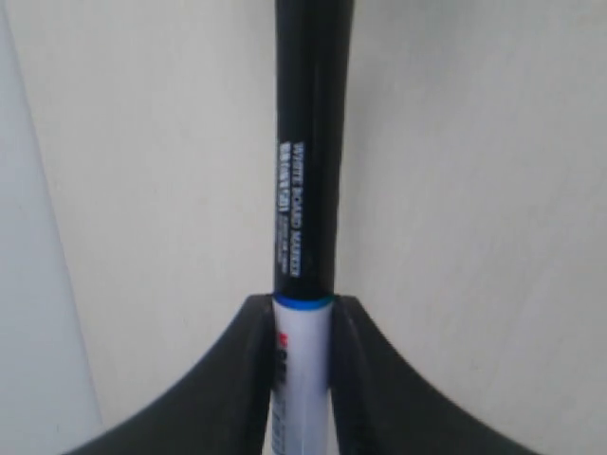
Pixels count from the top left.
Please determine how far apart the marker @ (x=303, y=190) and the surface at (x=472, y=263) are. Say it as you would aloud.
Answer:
Six centimetres
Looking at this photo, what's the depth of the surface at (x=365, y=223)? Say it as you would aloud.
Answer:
Fourteen centimetres
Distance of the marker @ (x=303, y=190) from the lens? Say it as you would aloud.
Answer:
Nine centimetres
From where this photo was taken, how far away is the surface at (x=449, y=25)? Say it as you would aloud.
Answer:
Ten centimetres
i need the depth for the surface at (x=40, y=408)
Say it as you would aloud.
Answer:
Thirty-four centimetres
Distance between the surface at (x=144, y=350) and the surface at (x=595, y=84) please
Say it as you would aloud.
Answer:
Twenty-seven centimetres
